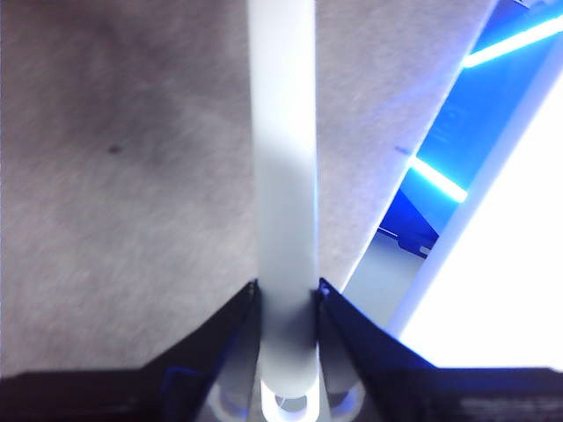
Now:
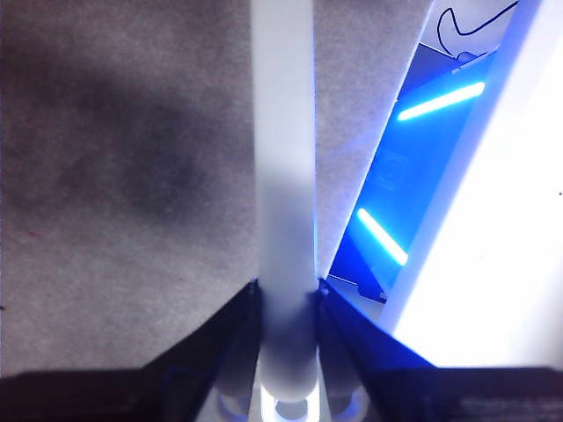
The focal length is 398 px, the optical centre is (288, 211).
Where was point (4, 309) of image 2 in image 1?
[119, 151]
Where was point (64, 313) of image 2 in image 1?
[172, 161]
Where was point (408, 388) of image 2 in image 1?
on the gripper
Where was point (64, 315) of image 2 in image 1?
[172, 163]
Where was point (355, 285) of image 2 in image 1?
[396, 237]
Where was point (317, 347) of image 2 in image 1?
moved
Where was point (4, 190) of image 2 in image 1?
[129, 34]
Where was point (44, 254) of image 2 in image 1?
[159, 102]
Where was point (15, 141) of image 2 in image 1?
out of view
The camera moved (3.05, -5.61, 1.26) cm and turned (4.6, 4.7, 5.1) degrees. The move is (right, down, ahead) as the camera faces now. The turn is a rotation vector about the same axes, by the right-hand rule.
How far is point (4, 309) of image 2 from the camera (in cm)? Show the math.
In image 1: (119, 151)
Lens distortion: small
With the camera's turn undone = (119, 151) rotated by (-4.6, -4.7, -5.1) degrees = (77, 199)
Disparity in y = 199 - 309 = -110 px
Pixels from centre = 199 - 211 = -12 px
Depth = (focal length · move down - pixels from centre · move ahead) / disparity = (398 · (-5.61) - (-12) · 1.26) / (-110) = (-2232.78 - (-15.12)) / (-110) = -2217.66 / (-110) = 20.2 cm
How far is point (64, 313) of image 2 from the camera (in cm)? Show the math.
In image 1: (172, 161)
Lens distortion: small
With the camera's turn undone = (172, 161) rotated by (-4.6, -4.7, -5.1) degrees = (134, 204)
Disparity in y = 204 - 313 = -109 px
Pixels from centre = 204 - 211 = -7 px
Depth = (focal length · move down - pixels from centre · move ahead) / disparity = (398 · (-5.61) - (-7) · 1.26) / (-109) = (-2232.78 - (-8.82)) / (-109) = -2223.96 / (-109) = 20.4 cm
